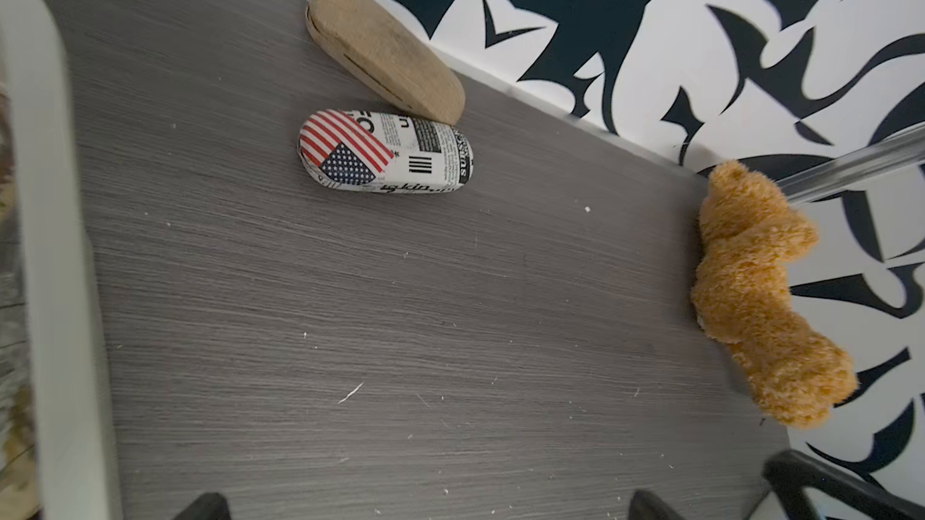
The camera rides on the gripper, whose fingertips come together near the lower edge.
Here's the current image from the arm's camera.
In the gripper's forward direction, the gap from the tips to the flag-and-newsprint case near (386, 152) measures 29 cm.
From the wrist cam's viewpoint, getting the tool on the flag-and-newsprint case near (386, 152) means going up.
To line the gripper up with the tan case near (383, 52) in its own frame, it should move 3 cm left and 10 cm up.
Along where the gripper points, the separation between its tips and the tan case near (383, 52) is 35 cm.
